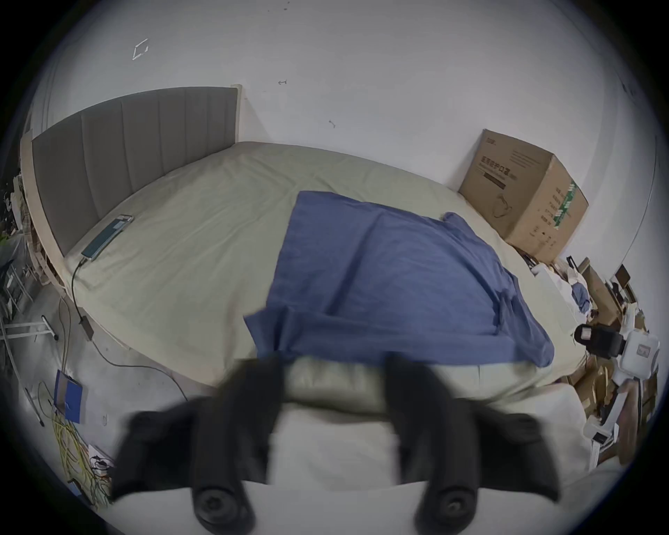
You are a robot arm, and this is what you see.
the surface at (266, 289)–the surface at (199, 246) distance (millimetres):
163
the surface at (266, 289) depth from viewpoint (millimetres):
269
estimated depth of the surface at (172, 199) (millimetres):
397
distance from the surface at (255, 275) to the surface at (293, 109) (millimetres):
1135
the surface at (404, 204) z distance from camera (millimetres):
620
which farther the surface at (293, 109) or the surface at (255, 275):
surface at (293, 109)
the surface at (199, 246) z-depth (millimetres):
300
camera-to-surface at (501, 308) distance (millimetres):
316
